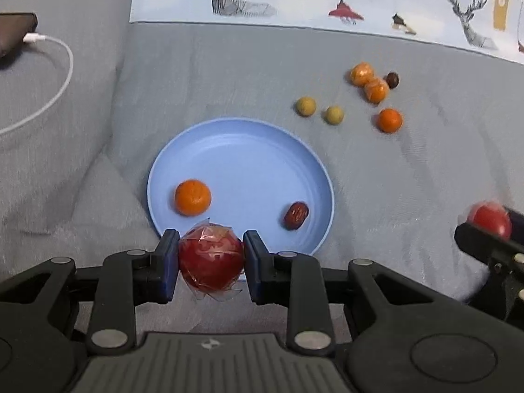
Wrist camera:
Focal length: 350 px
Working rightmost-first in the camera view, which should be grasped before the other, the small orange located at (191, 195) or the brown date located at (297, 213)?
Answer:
the brown date
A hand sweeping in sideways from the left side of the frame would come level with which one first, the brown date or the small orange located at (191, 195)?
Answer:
the small orange
